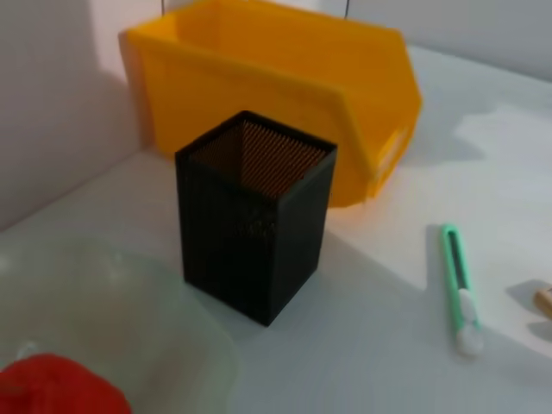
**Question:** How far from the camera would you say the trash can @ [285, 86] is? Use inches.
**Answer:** 15.0 in.

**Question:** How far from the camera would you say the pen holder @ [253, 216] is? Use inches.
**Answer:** 11.6 in.

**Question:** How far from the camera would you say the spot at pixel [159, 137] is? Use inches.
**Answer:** 18.9 in.

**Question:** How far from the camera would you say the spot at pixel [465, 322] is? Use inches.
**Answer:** 13.6 in.

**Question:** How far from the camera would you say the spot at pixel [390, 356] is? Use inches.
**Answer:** 13.2 in.

